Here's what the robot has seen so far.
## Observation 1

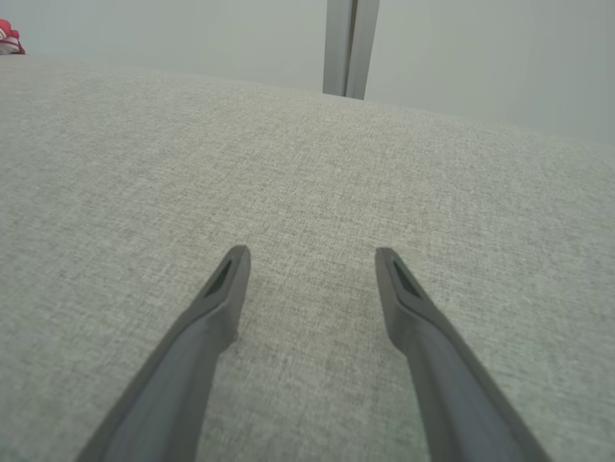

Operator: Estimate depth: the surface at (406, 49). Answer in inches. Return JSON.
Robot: {"answer_in": 19.0}
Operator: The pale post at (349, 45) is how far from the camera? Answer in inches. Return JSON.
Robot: {"answer_in": 20.0}
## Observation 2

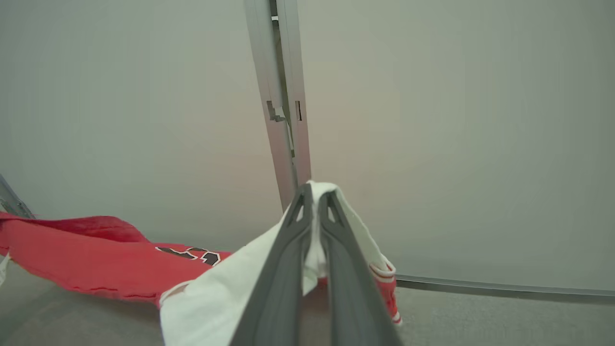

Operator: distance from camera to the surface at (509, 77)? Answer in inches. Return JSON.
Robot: {"answer_in": 13.3}
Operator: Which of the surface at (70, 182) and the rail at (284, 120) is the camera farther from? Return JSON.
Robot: {"answer": "surface at (70, 182)"}
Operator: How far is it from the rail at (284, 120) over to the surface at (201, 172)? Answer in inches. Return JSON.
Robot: {"answer_in": 9.5}
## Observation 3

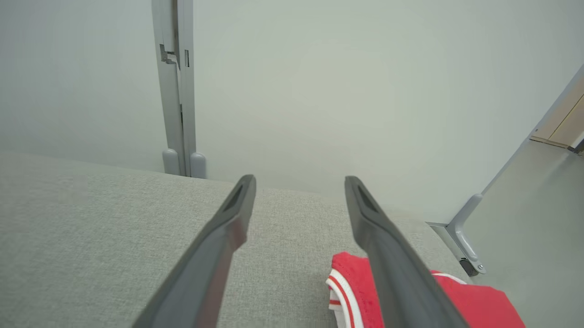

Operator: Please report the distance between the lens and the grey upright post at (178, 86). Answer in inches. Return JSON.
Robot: {"answer_in": 21.0}
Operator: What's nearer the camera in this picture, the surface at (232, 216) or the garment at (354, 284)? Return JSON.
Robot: {"answer": "surface at (232, 216)"}
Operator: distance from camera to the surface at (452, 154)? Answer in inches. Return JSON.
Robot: {"answer_in": 26.6}
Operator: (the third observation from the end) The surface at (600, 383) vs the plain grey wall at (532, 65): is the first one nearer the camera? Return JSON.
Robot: {"answer": true}
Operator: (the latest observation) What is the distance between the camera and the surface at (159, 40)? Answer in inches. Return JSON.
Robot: {"answer_in": 18.8}
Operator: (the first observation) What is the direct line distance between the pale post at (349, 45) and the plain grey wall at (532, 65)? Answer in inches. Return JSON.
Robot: {"answer_in": 10.6}
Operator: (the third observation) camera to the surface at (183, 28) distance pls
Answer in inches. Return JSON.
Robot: {"answer_in": 18.4}
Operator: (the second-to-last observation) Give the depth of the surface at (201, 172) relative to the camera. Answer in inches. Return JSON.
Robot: {"answer_in": 21.4}
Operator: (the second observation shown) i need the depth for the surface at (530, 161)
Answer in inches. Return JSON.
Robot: {"answer_in": 15.2}
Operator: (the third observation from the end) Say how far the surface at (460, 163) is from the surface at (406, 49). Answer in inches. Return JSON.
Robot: {"answer_in": 15.5}
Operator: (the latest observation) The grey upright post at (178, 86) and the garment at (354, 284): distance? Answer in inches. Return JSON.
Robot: {"answer_in": 21.7}
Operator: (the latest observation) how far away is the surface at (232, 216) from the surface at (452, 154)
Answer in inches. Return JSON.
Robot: {"answer_in": 31.0}
